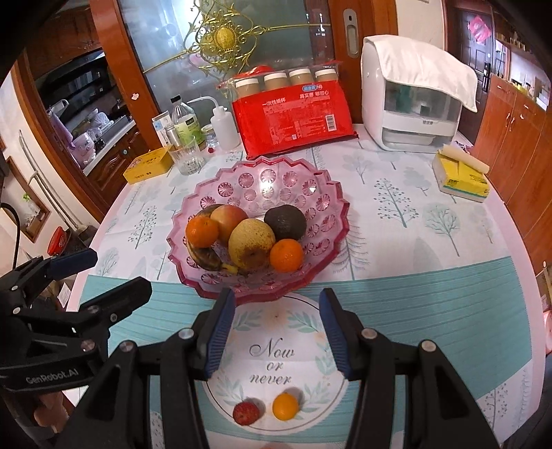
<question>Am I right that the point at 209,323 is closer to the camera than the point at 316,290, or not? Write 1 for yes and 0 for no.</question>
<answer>1</answer>
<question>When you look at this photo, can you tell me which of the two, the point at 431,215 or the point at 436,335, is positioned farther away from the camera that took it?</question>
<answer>The point at 431,215.</answer>
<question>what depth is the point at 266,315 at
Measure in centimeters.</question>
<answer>27.8 cm.</answer>
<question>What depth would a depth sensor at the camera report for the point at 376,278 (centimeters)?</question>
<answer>28.0 cm.</answer>
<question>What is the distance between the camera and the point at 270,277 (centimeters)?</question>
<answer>28.0 cm.</answer>
